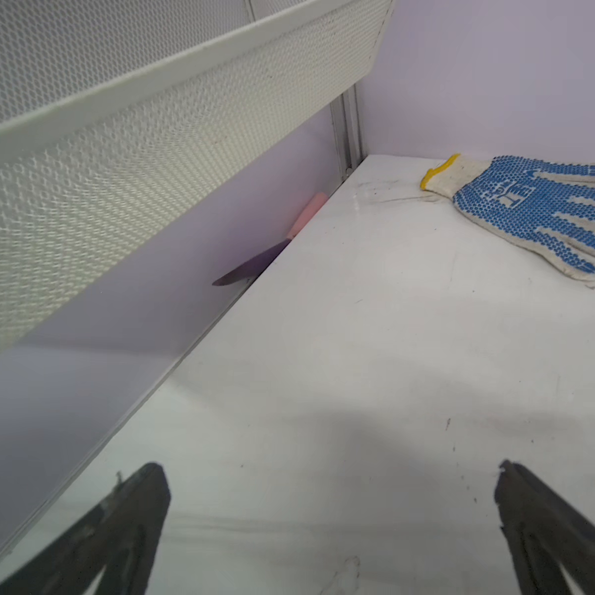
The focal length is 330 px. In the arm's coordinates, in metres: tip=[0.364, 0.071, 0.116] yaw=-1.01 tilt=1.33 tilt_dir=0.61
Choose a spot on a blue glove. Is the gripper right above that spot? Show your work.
Blue glove: pixel (511, 195)
Spot straight below the gripper: (373, 572)
Error right in the image ≈ 0.164 m
Error up in the image ≈ 0.276 m
Image right, in the arm's axes = (cos(yaw), sin(yaw)) = (cos(-1.01), sin(-1.01)) = (0.532, -0.847)
Image up, in the arm's axes = (-sin(yaw), cos(yaw)) = (0.847, 0.532)
Move = error right · image right + error up · image up = 0.164 · (0.532, -0.847) + 0.276 · (0.847, 0.532) = (0.321, 0.008) m
New position = tip + move = (0.364, 0.071) + (0.321, 0.008) = (0.685, 0.079) m
Length of the move = √(0.321² + 0.008²) = 0.321 m
Lined up (within 0.02 m)? 0.321 ≥ 0.02, so no
